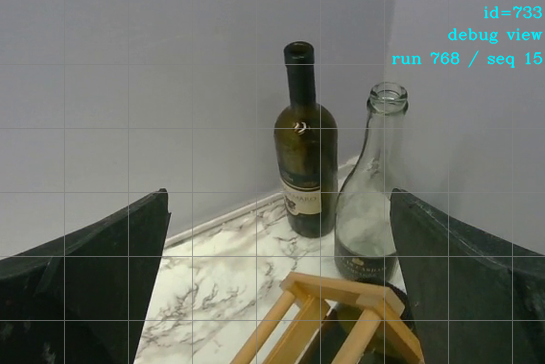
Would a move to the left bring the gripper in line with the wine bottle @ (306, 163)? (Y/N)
N
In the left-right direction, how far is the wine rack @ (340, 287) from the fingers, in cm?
right by 4.2 cm
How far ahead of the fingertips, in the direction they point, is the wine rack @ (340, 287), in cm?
approximately 2.3 cm
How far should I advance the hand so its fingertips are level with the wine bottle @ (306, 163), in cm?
approximately 18.8 cm
